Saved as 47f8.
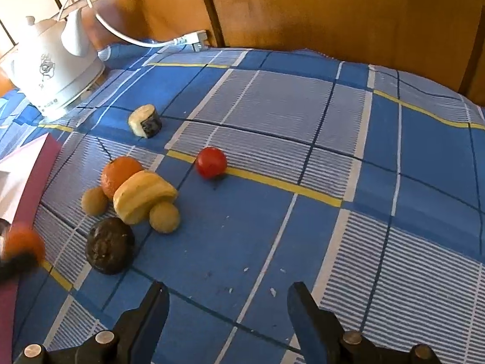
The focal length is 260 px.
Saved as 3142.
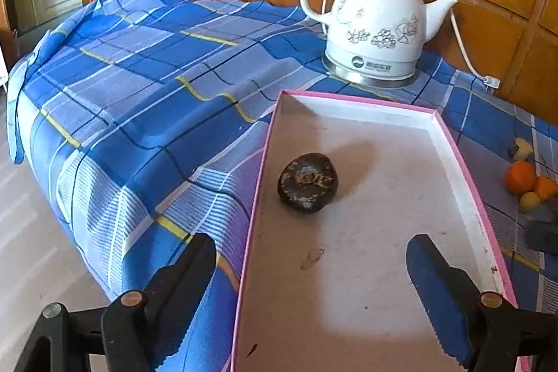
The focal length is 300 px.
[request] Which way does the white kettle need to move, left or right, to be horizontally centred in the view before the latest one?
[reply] right
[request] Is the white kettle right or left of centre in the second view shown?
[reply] right
